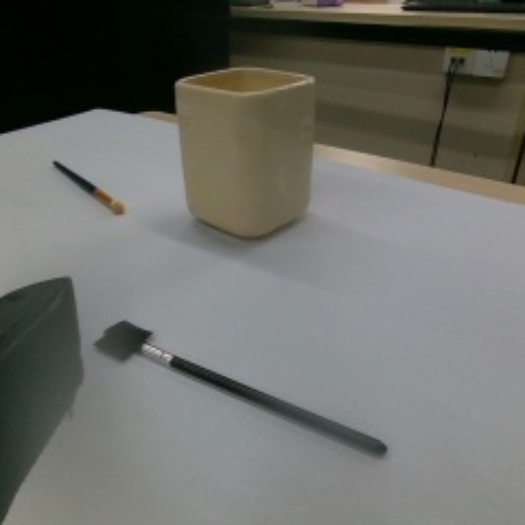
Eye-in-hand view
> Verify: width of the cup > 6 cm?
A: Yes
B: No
A
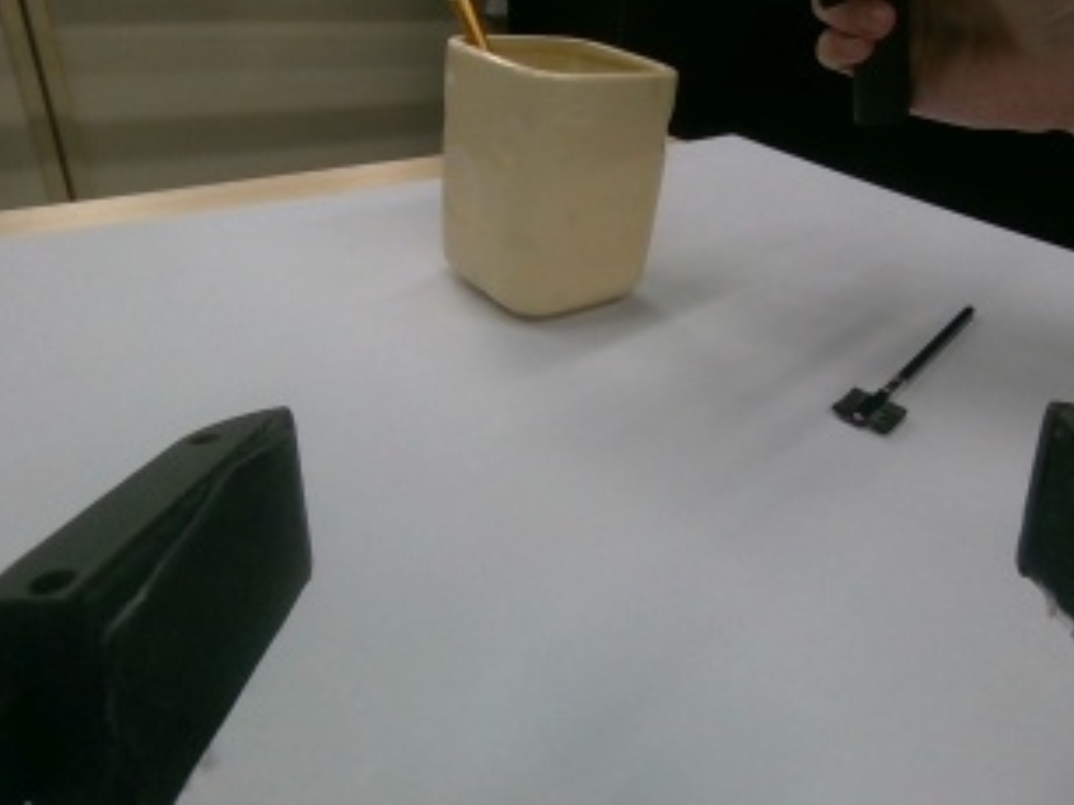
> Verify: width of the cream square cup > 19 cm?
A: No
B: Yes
A
